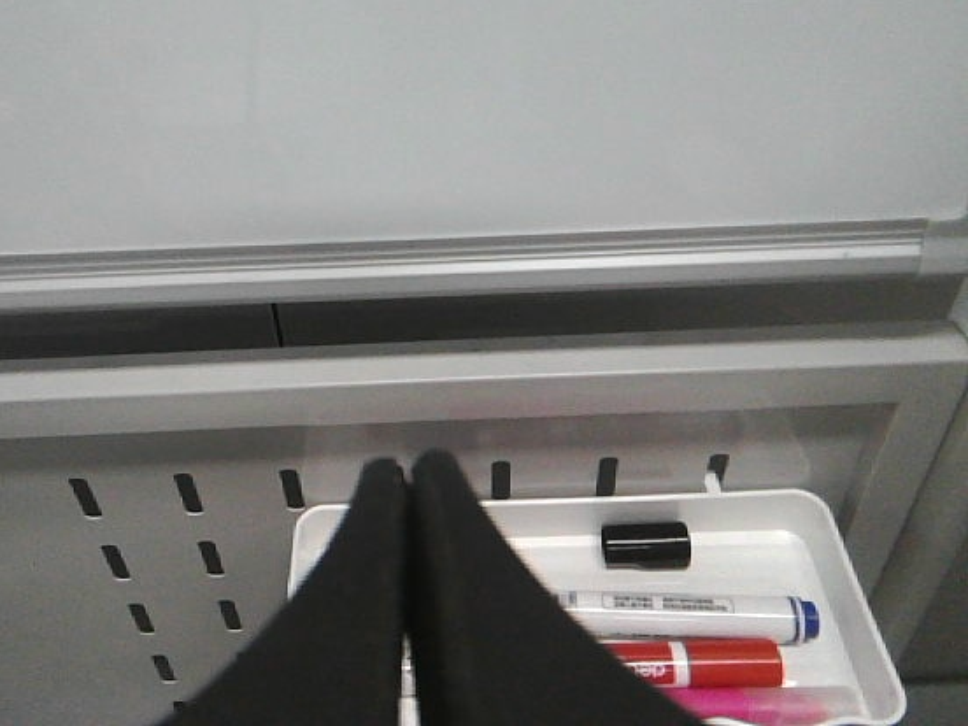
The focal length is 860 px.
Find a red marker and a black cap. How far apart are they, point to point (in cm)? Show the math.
Red marker: at (705, 656), depth: about 28.5 cm
Black cap: at (649, 544), depth: about 32.1 cm
Gap across the image: about 2.7 cm
Depth gap = 32.1 - 28.5 = 3.6 cm
Straight-line distance = sqrt(gap across the image^2 + depth gap^2) = sqrt(2.7^2 + 3.6^2) = 4.5 cm
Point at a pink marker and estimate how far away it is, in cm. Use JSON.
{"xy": [747, 702], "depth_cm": 27.6}
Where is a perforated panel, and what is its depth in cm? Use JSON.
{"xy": [23, 569], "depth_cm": 35.9}
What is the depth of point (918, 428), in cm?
29.9
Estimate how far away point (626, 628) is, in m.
0.297
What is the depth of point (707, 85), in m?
0.223
